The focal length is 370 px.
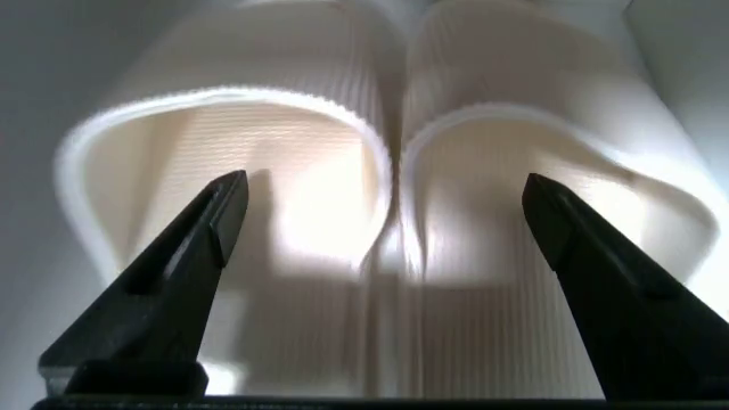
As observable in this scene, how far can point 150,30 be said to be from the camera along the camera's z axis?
0.17 metres
